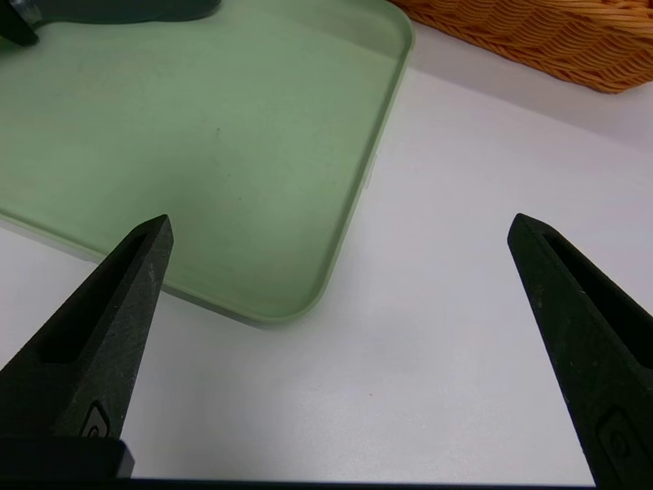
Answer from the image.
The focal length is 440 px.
Who is nearer to the camera, the tray located at (202, 137) or the spot at (527, 267)?
(A) the tray located at (202, 137) (B) the spot at (527, 267)
(B)
Who is nearer to the camera, the spot at (596, 363) or the orange basket located at (576, 40)?
(A) the spot at (596, 363) (B) the orange basket located at (576, 40)
(A)
Who is nearer to the camera, the spot at (282, 275) or the spot at (400, 69)?
(A) the spot at (282, 275) (B) the spot at (400, 69)
(A)
